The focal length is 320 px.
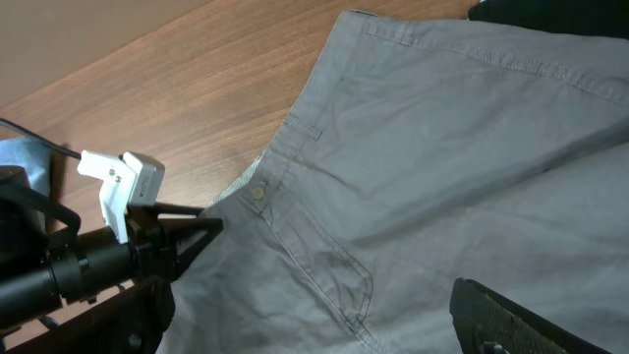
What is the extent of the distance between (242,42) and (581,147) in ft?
1.327

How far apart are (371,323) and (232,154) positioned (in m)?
0.248

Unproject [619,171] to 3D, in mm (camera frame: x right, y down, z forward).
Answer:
(235, -3, 241)

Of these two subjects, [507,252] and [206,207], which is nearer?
[507,252]

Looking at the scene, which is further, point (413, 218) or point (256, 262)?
point (256, 262)

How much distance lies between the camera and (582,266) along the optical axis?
0.783 ft

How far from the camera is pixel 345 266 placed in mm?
313

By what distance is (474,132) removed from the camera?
299 mm

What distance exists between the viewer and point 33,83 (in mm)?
591

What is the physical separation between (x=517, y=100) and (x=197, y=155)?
0.368 m

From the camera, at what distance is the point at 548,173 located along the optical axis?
0.871 feet

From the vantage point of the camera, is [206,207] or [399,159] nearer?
[399,159]

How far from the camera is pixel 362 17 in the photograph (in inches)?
15.13

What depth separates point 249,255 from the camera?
35.5 cm

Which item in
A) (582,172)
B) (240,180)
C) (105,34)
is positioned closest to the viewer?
(582,172)

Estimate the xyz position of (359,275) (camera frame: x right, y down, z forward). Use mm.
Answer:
(46, 96, 306)

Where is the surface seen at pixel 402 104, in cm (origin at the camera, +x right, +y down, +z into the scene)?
(9.5, -7.5, 33.4)

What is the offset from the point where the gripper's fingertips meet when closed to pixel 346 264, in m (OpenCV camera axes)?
(0.034, 0.052, 0.219)

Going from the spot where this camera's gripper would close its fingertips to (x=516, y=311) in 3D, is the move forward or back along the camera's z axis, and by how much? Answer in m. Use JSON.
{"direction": "back", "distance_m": 0.025}

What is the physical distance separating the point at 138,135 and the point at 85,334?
0.473 meters

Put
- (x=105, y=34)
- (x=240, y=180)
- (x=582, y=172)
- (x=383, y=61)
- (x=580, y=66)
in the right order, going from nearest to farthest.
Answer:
(x=582, y=172) < (x=580, y=66) < (x=383, y=61) < (x=240, y=180) < (x=105, y=34)

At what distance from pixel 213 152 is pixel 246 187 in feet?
0.240

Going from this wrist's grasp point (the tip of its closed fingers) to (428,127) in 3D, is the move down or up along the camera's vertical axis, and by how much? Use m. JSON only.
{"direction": "up", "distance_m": 0.083}

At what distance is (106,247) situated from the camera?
269mm

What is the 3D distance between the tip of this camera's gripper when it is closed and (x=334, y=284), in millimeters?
230

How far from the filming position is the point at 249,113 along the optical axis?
40.8cm

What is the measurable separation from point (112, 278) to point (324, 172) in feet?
0.722
